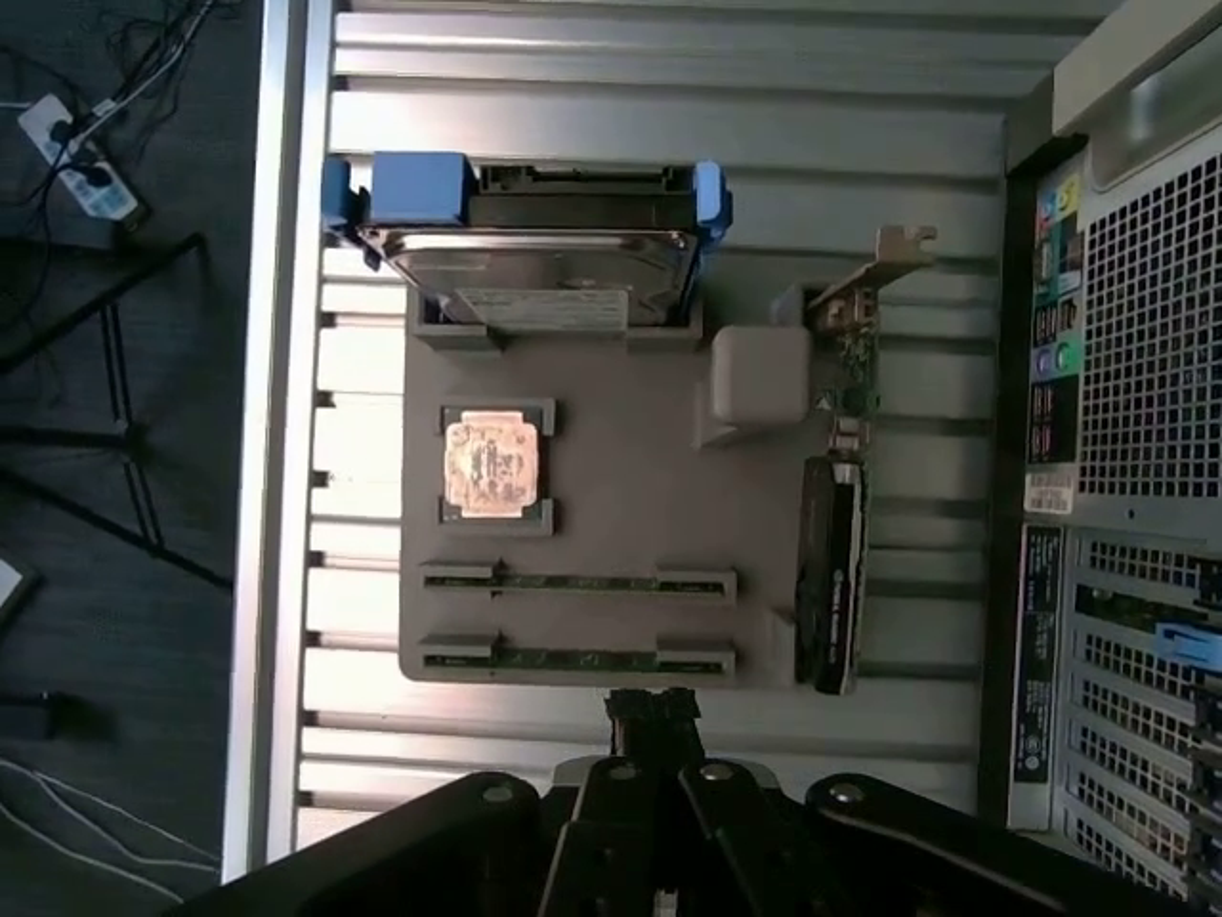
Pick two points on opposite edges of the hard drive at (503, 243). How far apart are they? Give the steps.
Real size ~ 11.1 cm
Endpoints: (346, 238), (707, 251)
Size in the image = sqrt((707 - 346)**2 + (251 - 238)**2) = 361 px
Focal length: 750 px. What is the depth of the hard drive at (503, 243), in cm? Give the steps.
Depth = focal length * real size / size in the image = 750 * 11.1 / 361 = 23.1 cm
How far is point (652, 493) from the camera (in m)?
0.36
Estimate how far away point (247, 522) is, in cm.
37.3
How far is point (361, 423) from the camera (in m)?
0.37
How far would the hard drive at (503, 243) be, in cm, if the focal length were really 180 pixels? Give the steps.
Depth = focal length * real size / size in the image = 180 * 11.1 / 361 = 5.5 cm
